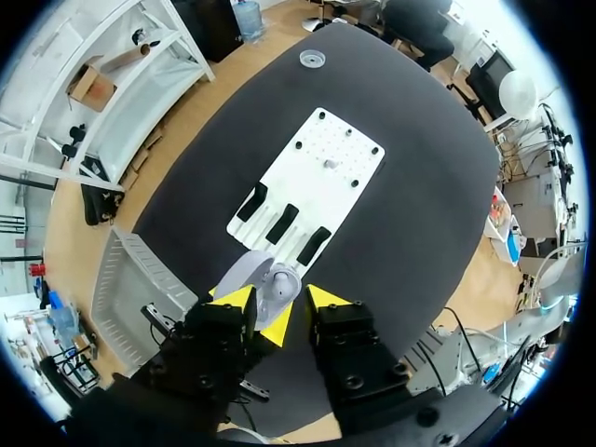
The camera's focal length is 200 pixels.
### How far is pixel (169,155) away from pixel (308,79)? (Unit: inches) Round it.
46 in.

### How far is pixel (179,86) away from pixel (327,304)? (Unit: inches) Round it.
62 in.

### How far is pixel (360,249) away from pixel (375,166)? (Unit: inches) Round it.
6 in.

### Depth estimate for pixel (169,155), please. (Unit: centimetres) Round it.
114 cm.

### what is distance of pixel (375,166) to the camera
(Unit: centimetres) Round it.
33 cm.

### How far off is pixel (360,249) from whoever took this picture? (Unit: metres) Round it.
0.33 m.

